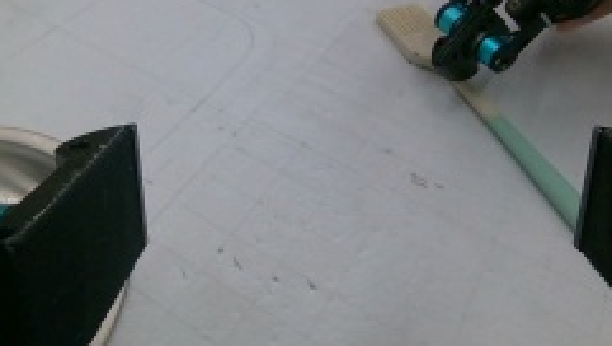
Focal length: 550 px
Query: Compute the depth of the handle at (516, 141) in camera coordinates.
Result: Maybe 0.276 m.
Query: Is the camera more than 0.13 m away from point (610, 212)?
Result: No.
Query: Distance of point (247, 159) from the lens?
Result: It's about 0.253 m away.
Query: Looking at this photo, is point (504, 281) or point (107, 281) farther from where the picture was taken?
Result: Point (504, 281), I'd say.
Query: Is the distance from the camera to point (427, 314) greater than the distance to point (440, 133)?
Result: No.
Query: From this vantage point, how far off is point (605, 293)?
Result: The camera is 0.227 m from point (605, 293).
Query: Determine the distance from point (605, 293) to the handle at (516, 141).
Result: It's about 0.083 m.
